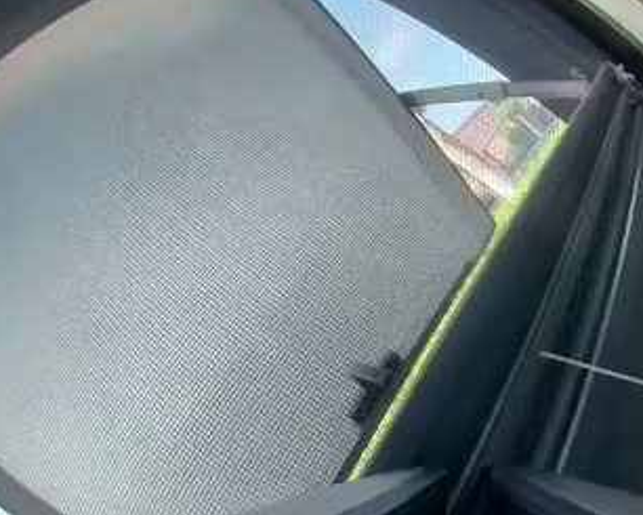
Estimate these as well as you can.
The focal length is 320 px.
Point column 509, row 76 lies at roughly 38.5 cm from the camera.
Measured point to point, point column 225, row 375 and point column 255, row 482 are 14.1 cm apart.
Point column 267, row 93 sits 50.6 cm from the camera.
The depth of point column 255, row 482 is 37.1 cm.
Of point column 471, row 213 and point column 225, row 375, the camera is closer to point column 225, row 375.
